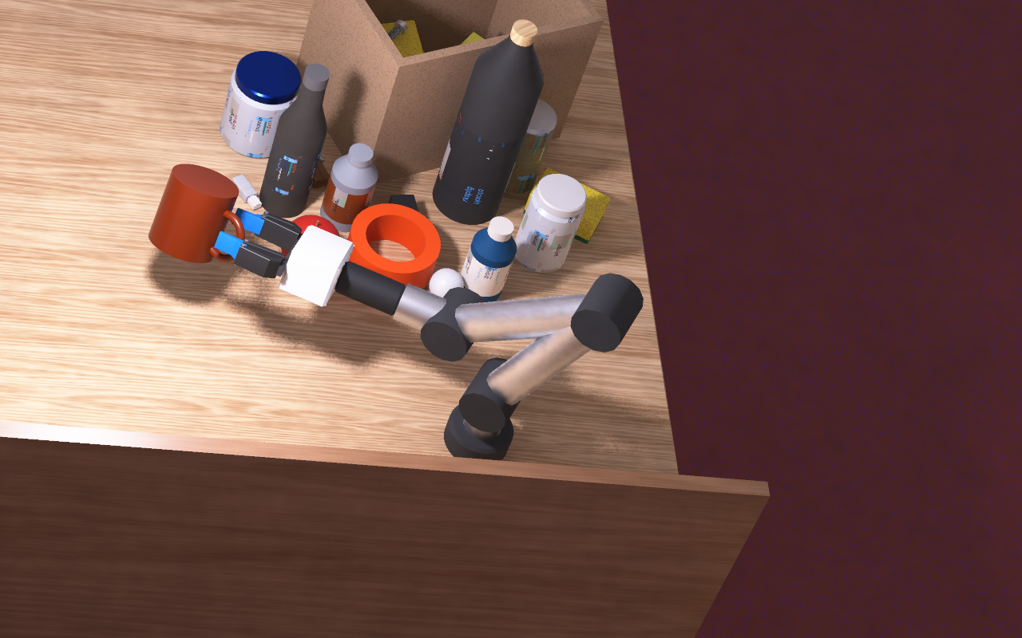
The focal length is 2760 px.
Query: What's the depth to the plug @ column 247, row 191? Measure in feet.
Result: Around 11.3 ft
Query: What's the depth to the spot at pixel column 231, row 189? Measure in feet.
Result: Around 10.6 ft
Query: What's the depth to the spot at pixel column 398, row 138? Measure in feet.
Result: Around 11.4 ft
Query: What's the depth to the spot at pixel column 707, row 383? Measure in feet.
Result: Around 14.1 ft
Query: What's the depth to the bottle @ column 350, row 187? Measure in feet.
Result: Around 11.1 ft
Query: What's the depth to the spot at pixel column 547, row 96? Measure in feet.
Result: Around 11.7 ft
